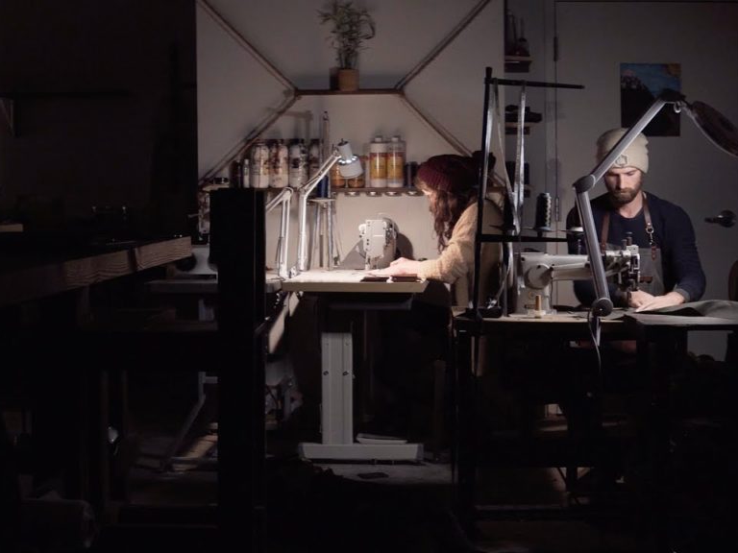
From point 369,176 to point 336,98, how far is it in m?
0.49

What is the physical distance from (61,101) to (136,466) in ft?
9.21

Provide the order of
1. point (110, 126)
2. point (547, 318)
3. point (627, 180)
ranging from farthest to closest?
1. point (110, 126)
2. point (627, 180)
3. point (547, 318)

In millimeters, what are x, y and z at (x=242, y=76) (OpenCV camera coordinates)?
(-681, -1081, 5237)

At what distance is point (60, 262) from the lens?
5.01ft

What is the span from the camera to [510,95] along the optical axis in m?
5.43

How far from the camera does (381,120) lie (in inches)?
203

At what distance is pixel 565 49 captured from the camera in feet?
18.5

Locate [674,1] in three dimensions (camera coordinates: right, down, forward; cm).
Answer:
(179, -162, 562)

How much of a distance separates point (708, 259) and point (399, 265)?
226cm

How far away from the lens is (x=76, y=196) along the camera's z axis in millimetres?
6251

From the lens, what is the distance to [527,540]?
128 inches

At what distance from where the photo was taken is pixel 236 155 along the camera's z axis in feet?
17.2

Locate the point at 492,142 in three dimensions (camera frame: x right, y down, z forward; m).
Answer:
(0.65, -0.71, 5.06)

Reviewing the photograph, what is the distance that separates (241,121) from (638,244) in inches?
89.3

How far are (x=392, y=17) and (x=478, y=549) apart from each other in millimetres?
3059

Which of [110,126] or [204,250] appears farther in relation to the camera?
[110,126]

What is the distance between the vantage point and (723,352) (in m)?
5.86

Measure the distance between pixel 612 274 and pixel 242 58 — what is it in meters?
2.79

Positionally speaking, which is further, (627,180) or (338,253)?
(338,253)

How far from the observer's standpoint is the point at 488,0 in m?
5.07

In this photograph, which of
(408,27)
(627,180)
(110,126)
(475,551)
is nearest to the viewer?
(475,551)

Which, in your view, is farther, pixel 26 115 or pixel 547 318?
pixel 26 115
